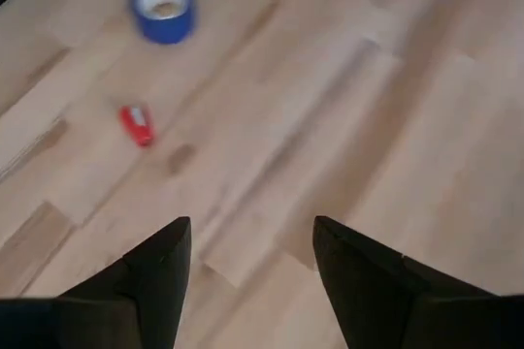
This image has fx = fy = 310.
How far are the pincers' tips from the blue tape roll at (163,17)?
27.5 centimetres, roughly.
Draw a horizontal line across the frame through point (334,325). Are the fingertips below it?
No.
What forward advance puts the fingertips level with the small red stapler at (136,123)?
About 17.9 centimetres.
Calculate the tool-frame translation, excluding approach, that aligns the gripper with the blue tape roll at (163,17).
Move 7.4 centimetres to the left and 9.2 centimetres up.
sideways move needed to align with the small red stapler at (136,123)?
Estimate: 9.1 centimetres to the left.
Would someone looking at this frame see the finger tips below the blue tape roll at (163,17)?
Yes.
